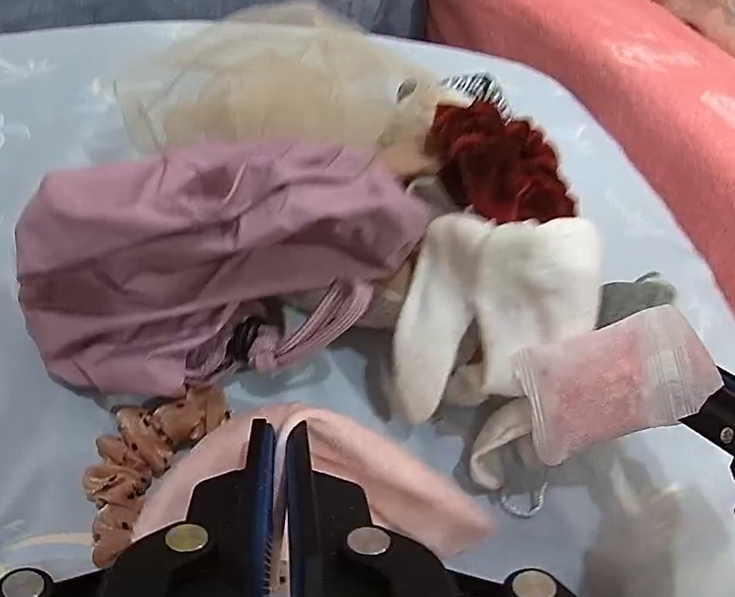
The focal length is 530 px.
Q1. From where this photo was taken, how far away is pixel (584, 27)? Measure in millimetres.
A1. 508

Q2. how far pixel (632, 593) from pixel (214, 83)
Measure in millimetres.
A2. 266

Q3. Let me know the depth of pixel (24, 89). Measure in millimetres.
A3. 265

